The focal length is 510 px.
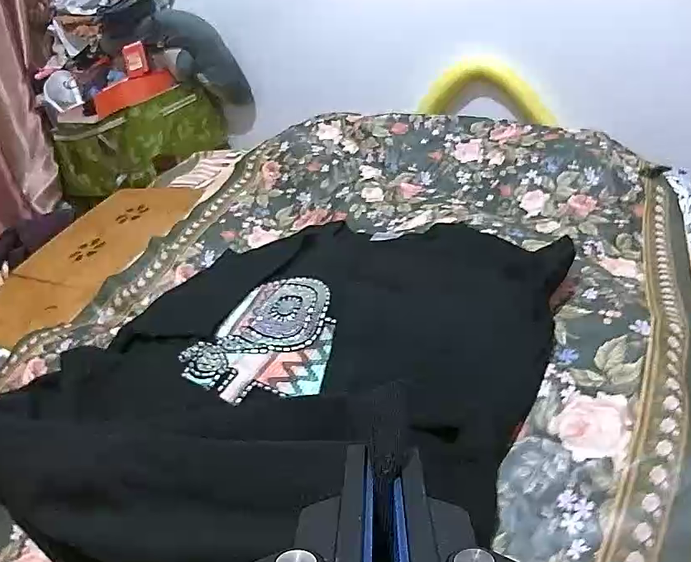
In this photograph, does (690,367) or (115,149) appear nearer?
(690,367)

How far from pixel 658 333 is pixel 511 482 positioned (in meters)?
0.170

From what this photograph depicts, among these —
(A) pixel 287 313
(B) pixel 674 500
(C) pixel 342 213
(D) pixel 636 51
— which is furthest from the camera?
(D) pixel 636 51

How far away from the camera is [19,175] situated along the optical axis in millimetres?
1696

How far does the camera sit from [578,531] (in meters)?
0.258

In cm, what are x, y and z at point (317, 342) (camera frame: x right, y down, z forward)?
(-2.2, 4.7, 39.5)

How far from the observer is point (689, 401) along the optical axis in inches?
11.29

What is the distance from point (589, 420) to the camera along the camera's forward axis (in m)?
0.302

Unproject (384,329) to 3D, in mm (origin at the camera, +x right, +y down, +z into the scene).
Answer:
(30, 36, 384)

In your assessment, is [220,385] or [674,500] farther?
[220,385]

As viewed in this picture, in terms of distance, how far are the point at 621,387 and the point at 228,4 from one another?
1.848m

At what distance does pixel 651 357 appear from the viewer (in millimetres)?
323

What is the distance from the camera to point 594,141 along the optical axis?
2.352ft

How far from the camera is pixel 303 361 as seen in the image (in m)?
0.386

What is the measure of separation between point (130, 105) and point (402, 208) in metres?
1.250

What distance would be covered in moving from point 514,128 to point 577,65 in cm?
74.5

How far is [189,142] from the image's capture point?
178.5 cm

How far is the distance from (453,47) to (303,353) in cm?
136.0

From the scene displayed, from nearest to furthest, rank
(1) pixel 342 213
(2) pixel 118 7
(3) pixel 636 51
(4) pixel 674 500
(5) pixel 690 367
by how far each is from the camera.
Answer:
1. (4) pixel 674 500
2. (5) pixel 690 367
3. (1) pixel 342 213
4. (3) pixel 636 51
5. (2) pixel 118 7

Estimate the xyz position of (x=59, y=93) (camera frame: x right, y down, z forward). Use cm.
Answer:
(-114.7, -77.7, 172.8)

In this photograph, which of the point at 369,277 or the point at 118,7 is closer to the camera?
the point at 369,277

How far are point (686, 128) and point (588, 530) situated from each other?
4.763ft

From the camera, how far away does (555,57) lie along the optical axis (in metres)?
1.321
